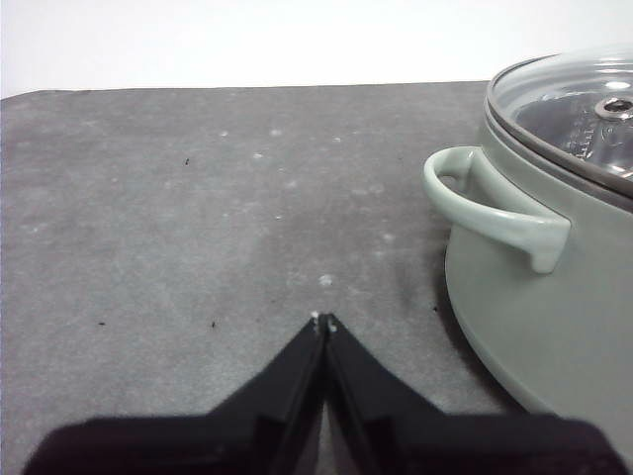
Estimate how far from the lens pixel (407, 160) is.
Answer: About 0.499 m
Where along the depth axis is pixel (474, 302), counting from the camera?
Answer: About 0.238 m
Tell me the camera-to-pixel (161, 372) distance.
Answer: About 0.267 m
